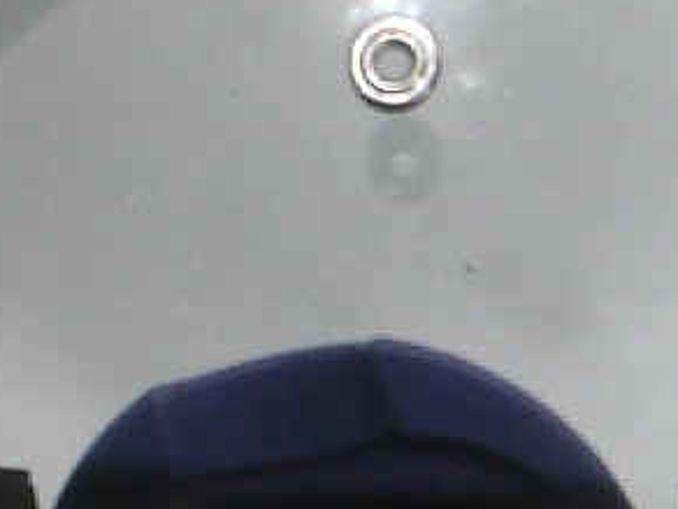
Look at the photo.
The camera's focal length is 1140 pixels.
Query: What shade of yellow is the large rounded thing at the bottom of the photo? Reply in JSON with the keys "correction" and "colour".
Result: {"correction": "The large rounded thing at the bottom is not yellow.", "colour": "dark blue or purple"}
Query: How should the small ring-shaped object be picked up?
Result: Grip it gently by its outer rim, keeping it level so it doesn't slip or roll away.
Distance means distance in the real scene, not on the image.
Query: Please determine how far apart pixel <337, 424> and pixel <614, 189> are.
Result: 6.6 centimetres
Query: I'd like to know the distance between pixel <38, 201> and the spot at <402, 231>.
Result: 5.2 centimetres
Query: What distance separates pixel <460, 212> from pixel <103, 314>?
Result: 5.4 centimetres
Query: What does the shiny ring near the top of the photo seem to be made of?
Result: Shiny metal
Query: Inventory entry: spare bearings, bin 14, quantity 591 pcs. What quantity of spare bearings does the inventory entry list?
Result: The entry lists 591 pcs of spare bearings.
